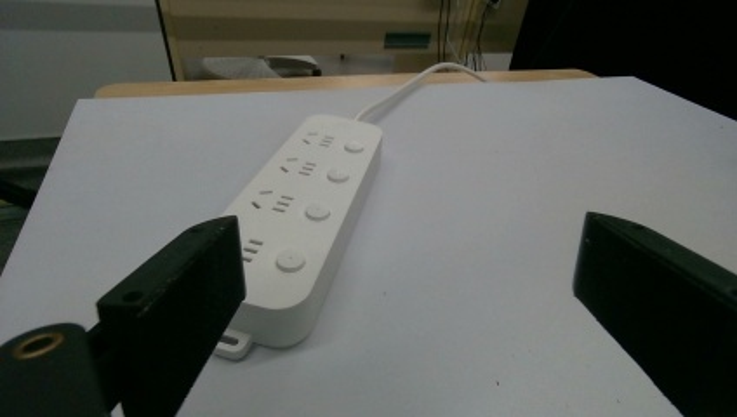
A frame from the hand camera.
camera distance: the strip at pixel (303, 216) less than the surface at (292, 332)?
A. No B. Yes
A. No
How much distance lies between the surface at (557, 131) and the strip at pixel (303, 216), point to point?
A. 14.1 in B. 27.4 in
A. 14.1 in
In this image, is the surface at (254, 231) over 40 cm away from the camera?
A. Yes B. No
B. No
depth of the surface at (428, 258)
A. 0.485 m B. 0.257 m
B. 0.257 m
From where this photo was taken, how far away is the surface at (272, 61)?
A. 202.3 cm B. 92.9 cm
A. 202.3 cm
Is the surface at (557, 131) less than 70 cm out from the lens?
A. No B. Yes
B. Yes
